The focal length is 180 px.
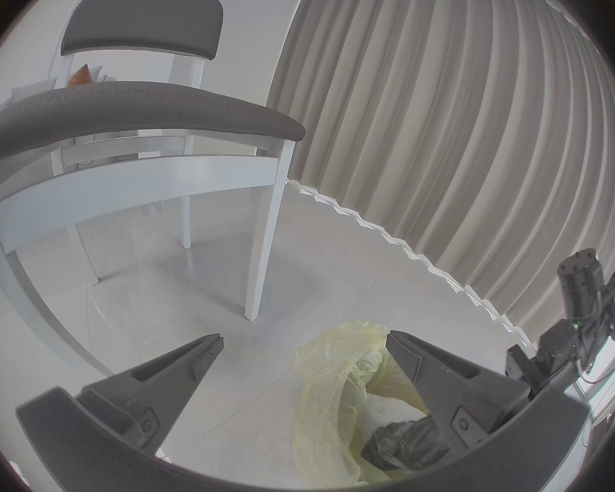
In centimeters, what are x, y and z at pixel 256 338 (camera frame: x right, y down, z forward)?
(-12.7, 23.2, 41.0)

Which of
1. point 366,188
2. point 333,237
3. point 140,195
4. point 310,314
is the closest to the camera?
point 140,195

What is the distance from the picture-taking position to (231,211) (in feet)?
3.018

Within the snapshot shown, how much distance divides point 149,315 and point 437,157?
1549 millimetres

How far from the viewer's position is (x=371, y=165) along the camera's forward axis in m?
1.251

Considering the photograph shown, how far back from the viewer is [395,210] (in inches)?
48.44

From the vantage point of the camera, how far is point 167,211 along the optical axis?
0.736 metres

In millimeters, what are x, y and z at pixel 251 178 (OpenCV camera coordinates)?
(-72, -87, 217)

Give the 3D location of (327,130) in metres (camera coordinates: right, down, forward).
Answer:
(0.179, -0.977, 1.373)

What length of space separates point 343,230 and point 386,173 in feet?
1.703

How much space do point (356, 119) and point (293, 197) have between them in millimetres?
800

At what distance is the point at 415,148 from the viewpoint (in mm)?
1027

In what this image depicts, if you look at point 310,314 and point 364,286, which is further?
point 364,286

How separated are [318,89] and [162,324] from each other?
186.6 centimetres

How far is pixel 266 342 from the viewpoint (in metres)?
0.410

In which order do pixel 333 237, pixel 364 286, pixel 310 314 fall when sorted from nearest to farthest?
pixel 310 314
pixel 364 286
pixel 333 237

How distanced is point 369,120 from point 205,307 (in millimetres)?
1474

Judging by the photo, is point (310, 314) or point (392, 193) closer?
point (310, 314)

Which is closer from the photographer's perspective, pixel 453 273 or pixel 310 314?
pixel 310 314

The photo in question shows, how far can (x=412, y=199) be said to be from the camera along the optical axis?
109.7 centimetres

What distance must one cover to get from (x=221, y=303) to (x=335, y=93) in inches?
65.42

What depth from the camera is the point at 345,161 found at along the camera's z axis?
138.2 centimetres

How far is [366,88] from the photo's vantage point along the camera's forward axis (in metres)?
1.063
